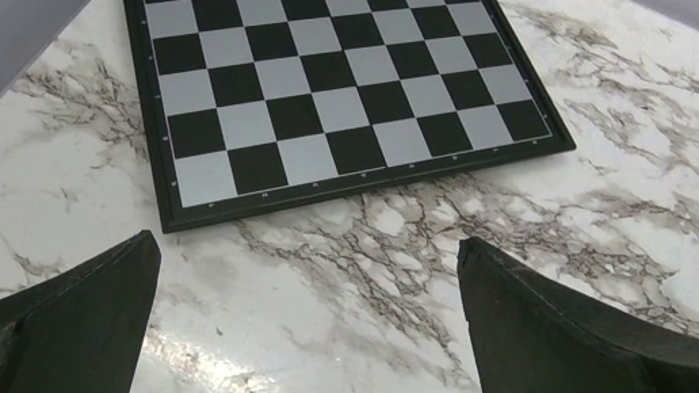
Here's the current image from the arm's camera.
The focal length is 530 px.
- the chessboard at (x=327, y=49) distance to camera: 0.420 metres
- fingertip-to-chessboard at (x=327, y=49) lateral offset: 0.005 metres to the right
